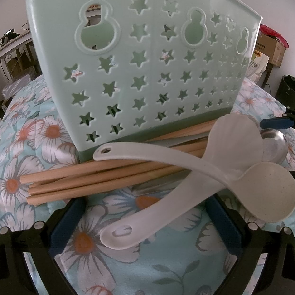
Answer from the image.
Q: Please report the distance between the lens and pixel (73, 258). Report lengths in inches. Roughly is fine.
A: 3 in
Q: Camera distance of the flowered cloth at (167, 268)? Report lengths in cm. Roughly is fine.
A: 6 cm
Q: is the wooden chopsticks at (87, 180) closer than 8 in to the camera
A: yes
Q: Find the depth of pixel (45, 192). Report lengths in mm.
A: 84 mm
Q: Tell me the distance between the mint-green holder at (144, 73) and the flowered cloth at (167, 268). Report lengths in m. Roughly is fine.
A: 0.12 m
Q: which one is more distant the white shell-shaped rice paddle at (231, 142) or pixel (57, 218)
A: the white shell-shaped rice paddle at (231, 142)
